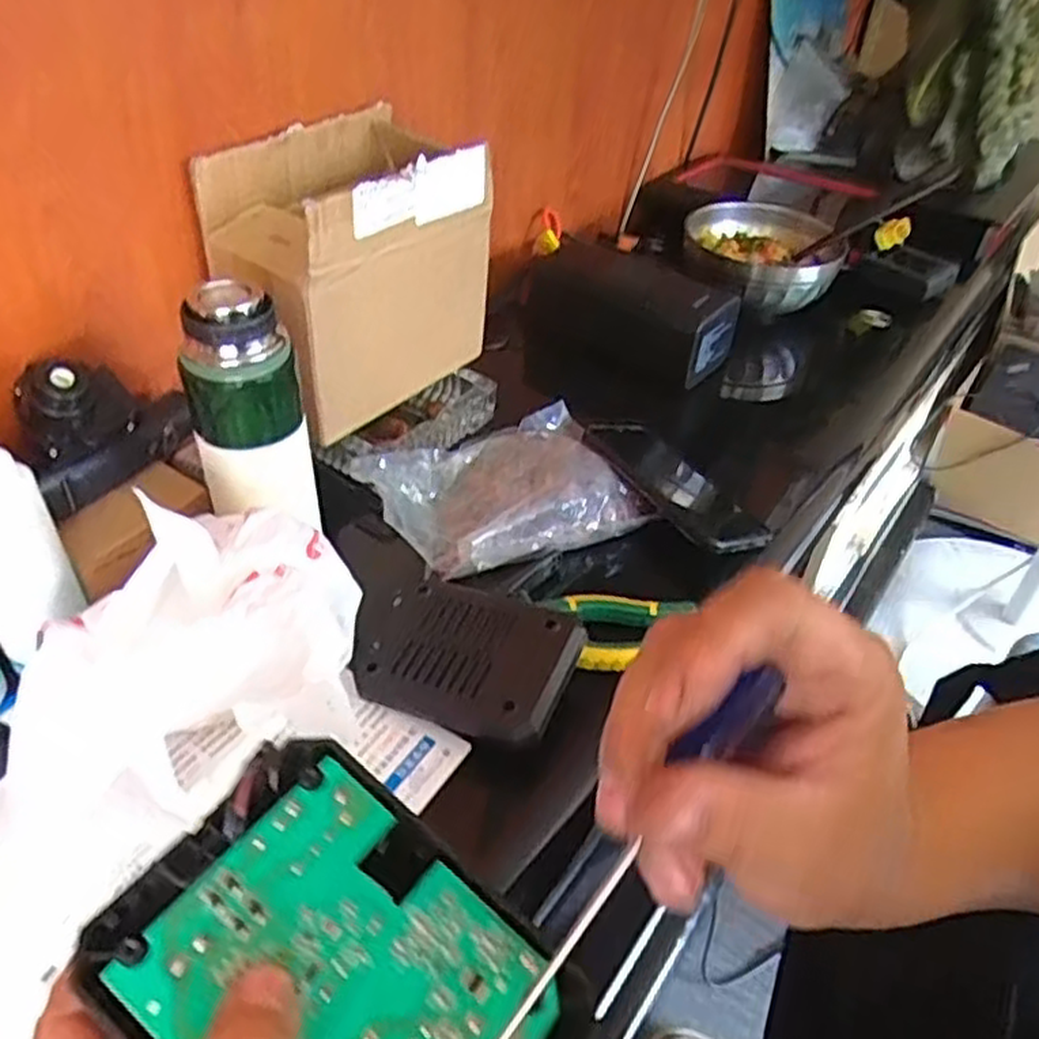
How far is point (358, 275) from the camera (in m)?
0.586
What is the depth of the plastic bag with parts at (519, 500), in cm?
63.1
